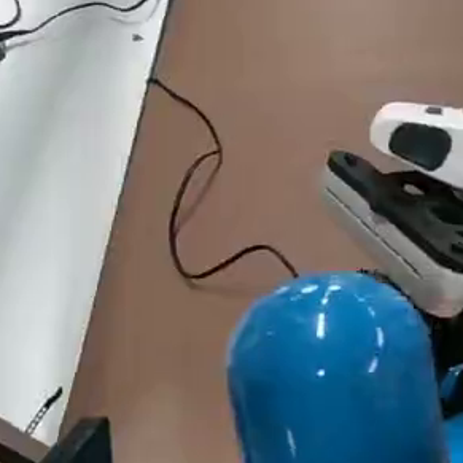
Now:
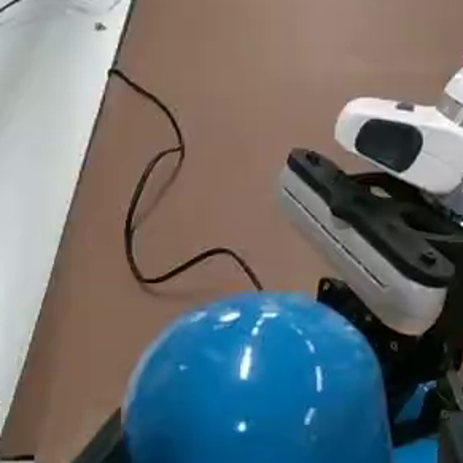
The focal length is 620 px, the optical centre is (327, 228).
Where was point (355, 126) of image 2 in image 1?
[389, 129]
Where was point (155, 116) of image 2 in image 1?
[193, 122]
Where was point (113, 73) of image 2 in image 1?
[152, 82]
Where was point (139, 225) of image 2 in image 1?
[182, 225]
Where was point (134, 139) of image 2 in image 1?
[174, 143]
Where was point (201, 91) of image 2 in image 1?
[235, 96]
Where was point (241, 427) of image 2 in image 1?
[316, 377]
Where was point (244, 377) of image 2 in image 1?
[320, 337]
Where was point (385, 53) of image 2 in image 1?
[411, 55]
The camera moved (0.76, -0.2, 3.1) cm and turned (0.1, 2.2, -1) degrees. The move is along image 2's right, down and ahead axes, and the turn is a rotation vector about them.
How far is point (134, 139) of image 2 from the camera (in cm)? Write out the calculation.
Same point in image 1: (174, 143)
Lens distortion: small
Without the rotation = (174, 143) rotated by (-0.1, -2.2, 1) degrees = (150, 140)
Disparity in x = 150 - 134 = 16 px
Pixels from centre = 150 - 327 = -177 px
Depth = (focal length * move right - pixels from centre * move ahead) / disparity = (620 * 0.76 - (-177) * 3.1) / 16 = (471.2 - (-548.7)) / 16 = 1019.9 / 16 = 63.7 cm
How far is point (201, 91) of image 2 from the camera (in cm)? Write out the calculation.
Same point in image 1: (235, 96)
Lens distortion: small
Without the rotation = (235, 96) rotated by (-0.1, -2.2, 1) degrees = (213, 94)
Disparity in x = 213 - 201 = 12 px
Pixels from centre = 213 - 327 = -114 px
Depth = (focal length * move right - pixels from centre * move ahead) / disparity = (620 * 0.76 - (-114) * 3.1) / 12 = (471.2 - (-353.4)) / 12 = 824.6 / 12 = 68.7 cm
